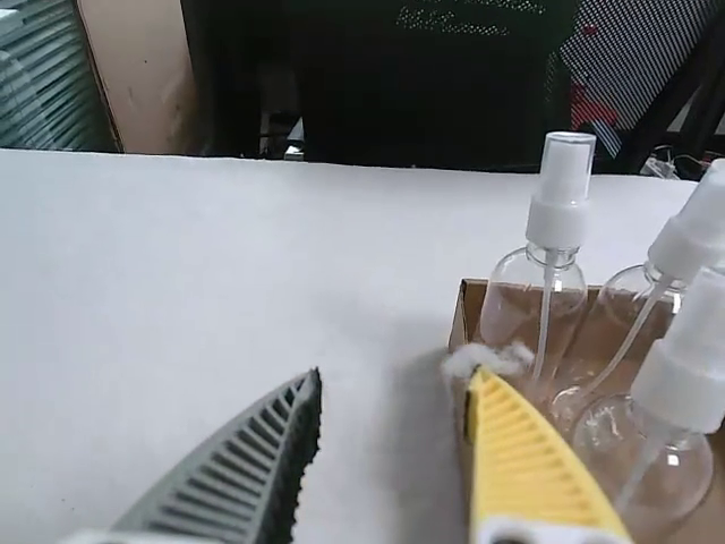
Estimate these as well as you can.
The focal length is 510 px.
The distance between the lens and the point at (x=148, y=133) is 1310 millimetres.
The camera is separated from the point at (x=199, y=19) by 1495 millimetres.
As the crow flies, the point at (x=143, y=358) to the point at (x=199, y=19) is 1484 millimetres.
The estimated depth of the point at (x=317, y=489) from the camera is 231 millimetres.
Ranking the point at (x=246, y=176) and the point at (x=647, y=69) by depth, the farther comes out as the point at (x=647, y=69).
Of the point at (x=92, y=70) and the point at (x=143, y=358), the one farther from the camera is the point at (x=92, y=70).
